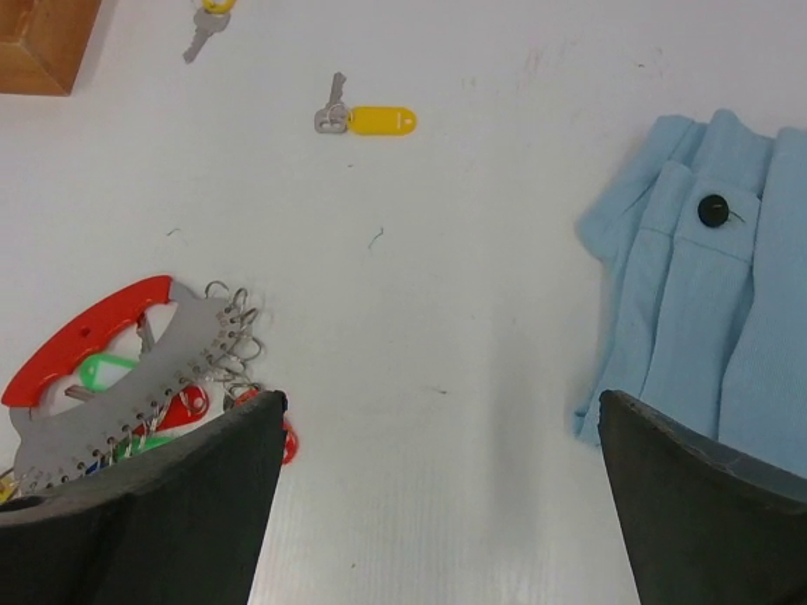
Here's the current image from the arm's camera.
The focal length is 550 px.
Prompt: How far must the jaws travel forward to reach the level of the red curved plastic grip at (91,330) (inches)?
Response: 5.2

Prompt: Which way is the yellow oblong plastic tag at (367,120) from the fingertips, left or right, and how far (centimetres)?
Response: 5.4 left

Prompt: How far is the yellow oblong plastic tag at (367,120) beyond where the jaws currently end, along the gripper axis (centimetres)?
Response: 27.7

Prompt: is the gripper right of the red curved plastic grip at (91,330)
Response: Yep.

